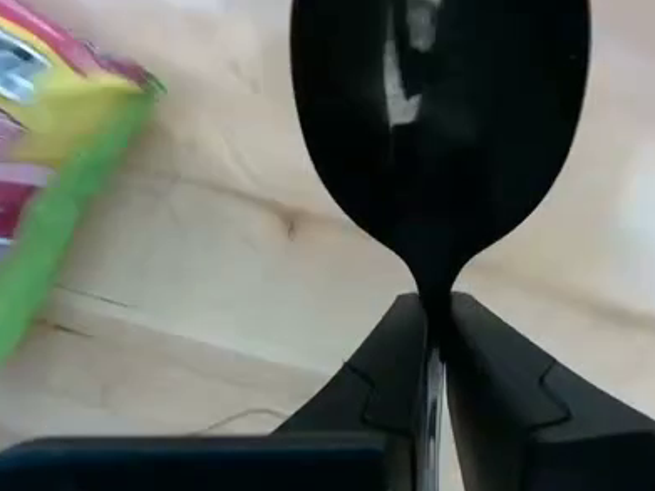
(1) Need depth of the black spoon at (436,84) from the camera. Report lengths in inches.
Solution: around 3.3 in
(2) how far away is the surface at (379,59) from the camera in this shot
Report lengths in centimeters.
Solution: around 8.3 cm
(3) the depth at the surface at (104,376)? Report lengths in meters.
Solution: around 0.175 m
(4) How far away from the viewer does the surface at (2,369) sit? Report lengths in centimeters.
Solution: around 18.1 cm
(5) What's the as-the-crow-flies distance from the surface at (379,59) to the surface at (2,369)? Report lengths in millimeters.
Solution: around 160 mm
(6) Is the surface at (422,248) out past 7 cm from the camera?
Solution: yes
